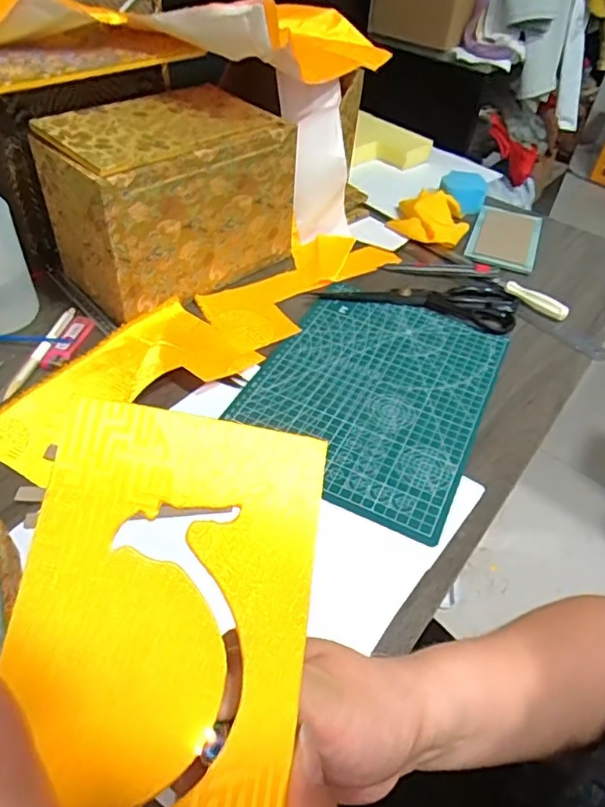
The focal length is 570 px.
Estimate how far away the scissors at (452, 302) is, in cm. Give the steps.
Edges: (321, 292), (511, 331)
Real span parallel to the image plane ≈ 23.0 cm
Span in pixels = √((511 − 321)² + (331 − 292)²) = 194 px
Distance = focal length × real span ÷ span in pixels = 570 × 23.0 ÷ 194 = 67.6 cm
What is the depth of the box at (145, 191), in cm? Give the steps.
Edges: (49, 221), (295, 156)
Real span parallel to the image plane ≈ 28.3 cm
Span in pixels = √((295 − 49)² + (221 − 156)²) = 254 px
Distance = focal length × real span ÷ span in pixels = 570 × 28.3 ÷ 254 = 63.5 cm
